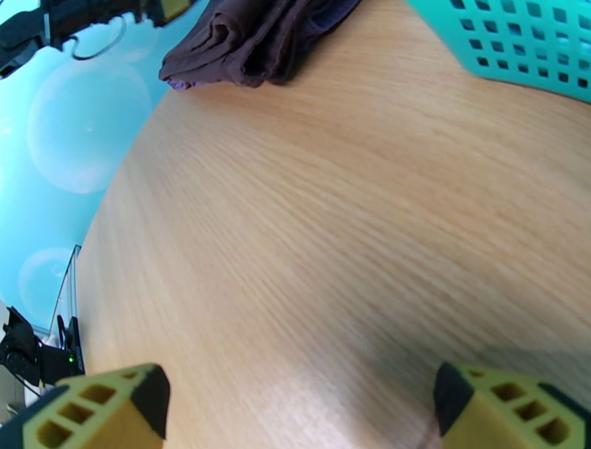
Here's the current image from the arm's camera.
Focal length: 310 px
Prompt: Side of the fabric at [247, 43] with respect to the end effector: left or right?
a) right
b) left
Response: b)

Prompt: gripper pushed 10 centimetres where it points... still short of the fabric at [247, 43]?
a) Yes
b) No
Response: a)

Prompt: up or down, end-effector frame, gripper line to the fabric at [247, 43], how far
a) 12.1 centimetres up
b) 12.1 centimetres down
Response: a)

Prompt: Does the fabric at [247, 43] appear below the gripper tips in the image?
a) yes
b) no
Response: b)

